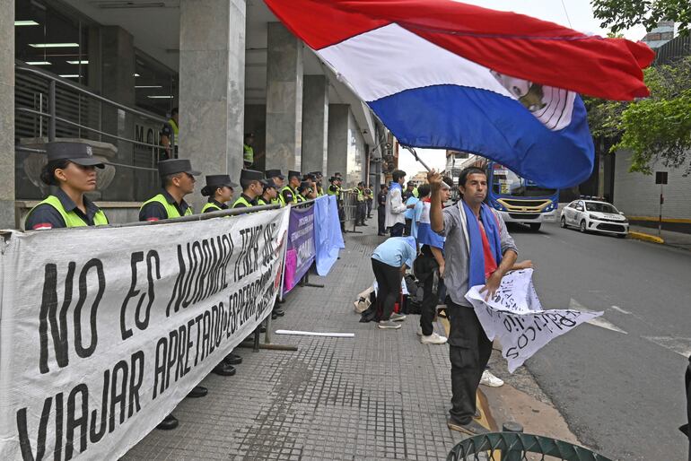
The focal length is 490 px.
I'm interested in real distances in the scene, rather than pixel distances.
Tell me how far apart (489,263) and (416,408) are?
137cm

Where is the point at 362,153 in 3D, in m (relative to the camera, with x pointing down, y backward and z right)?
(-5.47, -34.81, 1.25)

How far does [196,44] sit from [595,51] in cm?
751

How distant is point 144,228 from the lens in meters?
2.65

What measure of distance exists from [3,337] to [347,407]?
2.79m

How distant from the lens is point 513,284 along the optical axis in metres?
3.70

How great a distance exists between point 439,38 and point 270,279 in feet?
10.7

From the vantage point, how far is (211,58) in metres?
8.71

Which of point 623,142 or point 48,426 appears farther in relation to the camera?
point 623,142

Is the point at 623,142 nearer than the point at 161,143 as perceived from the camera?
No

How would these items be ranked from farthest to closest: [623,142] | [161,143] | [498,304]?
[623,142], [161,143], [498,304]

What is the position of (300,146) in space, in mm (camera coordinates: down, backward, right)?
(-2450, -14266, -1323)

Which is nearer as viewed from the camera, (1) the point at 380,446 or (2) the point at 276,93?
(1) the point at 380,446

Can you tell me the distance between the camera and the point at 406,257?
6129mm

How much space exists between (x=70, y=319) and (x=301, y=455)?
188 centimetres

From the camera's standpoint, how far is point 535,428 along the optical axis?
3902mm

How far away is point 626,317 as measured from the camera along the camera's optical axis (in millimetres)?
7316

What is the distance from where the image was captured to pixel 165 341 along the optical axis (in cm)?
298

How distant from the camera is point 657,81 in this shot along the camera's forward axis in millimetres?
17844

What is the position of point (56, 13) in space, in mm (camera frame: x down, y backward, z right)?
(-4949, -11156, -6609)

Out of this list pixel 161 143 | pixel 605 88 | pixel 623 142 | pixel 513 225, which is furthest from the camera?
pixel 513 225

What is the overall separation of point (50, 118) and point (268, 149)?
820cm

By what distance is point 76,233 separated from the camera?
6.93 ft
